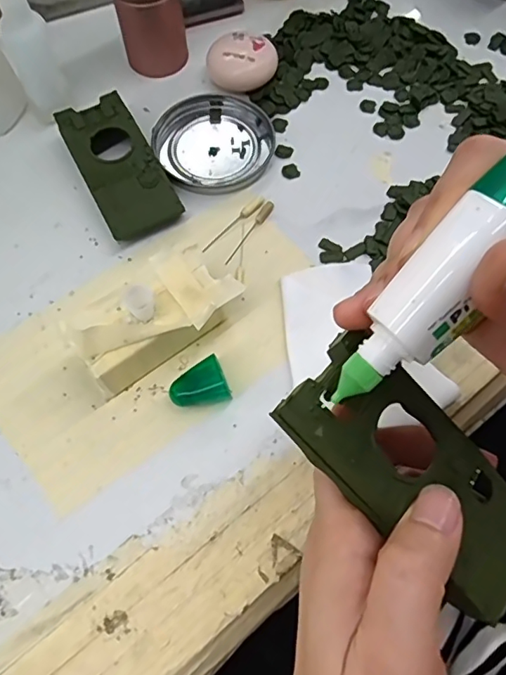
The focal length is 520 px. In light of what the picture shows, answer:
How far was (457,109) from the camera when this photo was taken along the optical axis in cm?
36.2

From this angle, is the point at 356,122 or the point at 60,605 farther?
the point at 356,122

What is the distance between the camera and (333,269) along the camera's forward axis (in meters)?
0.310

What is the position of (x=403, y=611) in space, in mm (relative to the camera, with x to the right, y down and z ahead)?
(43, 78, 149)

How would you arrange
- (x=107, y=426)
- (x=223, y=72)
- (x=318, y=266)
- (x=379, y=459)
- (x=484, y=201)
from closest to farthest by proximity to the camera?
(x=484, y=201), (x=379, y=459), (x=107, y=426), (x=318, y=266), (x=223, y=72)

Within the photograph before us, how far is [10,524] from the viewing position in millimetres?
257

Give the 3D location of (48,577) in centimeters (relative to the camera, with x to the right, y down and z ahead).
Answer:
(-9.7, 11.3, 24.7)

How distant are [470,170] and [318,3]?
322mm

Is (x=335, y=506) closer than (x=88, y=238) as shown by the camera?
Yes

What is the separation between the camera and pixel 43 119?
1.174 feet

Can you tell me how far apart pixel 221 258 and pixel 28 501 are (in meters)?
0.168

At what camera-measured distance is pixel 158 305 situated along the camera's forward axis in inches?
10.55

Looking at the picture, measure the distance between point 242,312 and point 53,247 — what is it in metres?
0.126

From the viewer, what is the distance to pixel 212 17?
0.402m

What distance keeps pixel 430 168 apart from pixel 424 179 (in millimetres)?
13

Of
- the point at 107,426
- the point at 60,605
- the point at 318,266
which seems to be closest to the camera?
the point at 60,605

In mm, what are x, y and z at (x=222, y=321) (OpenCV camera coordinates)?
(-17, -9, 293)

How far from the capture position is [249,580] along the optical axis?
0.804 feet

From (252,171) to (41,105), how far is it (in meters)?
0.149

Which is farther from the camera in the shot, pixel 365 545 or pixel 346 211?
pixel 346 211

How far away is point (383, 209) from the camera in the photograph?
329 mm

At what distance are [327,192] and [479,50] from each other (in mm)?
176

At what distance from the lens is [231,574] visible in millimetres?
246
